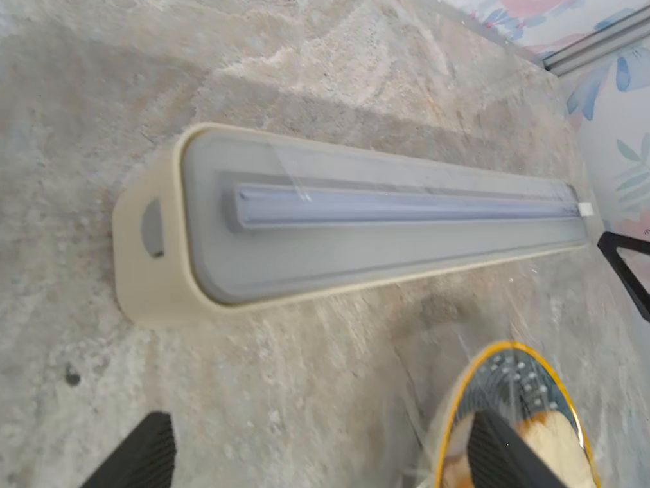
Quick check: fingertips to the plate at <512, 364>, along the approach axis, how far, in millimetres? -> 130
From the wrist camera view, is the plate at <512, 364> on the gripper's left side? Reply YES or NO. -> NO.
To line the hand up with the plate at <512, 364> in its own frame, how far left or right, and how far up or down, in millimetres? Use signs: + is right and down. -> 117, 129
